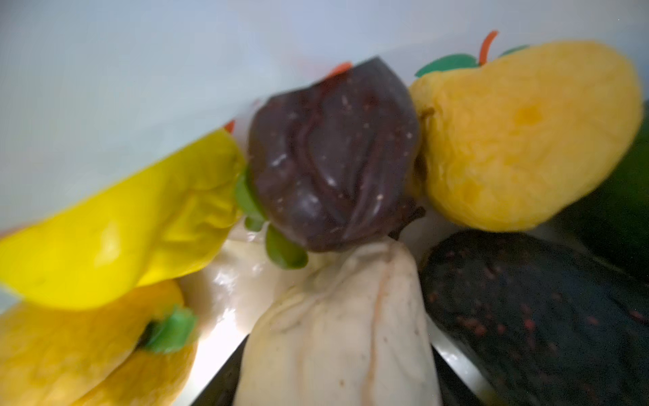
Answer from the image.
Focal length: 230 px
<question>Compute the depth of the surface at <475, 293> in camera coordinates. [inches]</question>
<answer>2.9in</answer>
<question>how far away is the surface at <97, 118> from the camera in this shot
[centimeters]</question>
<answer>12.3cm</answer>
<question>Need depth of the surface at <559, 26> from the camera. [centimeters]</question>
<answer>9.8cm</answer>
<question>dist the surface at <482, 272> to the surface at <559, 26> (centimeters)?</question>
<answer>10.8cm</answer>
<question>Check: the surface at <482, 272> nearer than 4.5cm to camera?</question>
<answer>no</answer>
